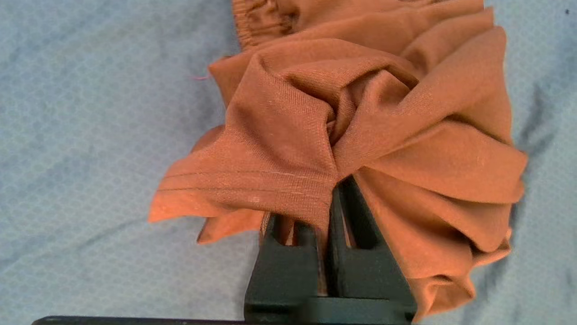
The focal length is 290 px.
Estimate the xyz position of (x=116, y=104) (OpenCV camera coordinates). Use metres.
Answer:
(-0.129, -0.046, 0.217)

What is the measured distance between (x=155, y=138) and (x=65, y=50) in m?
0.084

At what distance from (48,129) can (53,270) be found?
0.111m

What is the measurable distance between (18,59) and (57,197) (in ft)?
0.327

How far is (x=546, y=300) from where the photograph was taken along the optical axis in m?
0.319

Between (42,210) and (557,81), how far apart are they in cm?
46.4

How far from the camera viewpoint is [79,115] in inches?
8.43

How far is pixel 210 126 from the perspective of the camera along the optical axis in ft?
0.762

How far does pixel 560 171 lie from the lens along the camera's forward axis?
29.5 centimetres

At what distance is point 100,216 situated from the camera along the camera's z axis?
22.8 centimetres

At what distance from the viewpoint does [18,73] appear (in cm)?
20.4

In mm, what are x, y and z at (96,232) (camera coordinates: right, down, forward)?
(-152, 53, 230)

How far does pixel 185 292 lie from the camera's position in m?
0.251

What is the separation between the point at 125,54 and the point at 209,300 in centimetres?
21.0

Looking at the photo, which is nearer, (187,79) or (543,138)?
(187,79)

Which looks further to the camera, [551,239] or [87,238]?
[551,239]

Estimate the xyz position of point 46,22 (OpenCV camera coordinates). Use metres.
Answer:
(-0.168, -0.099, 0.201)

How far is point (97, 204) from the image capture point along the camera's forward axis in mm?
226

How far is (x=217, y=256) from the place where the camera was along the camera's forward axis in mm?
250

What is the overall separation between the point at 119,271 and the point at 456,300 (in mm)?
278
